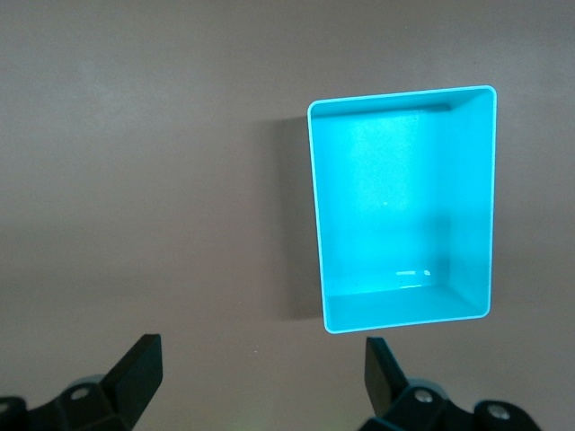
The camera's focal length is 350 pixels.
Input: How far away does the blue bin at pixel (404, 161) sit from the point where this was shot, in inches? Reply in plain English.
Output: From where the picture was taken, the blue bin at pixel (404, 161) is about 21.7 inches away.
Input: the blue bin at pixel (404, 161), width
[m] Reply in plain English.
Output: The breadth of the blue bin at pixel (404, 161) is about 0.257 metres.
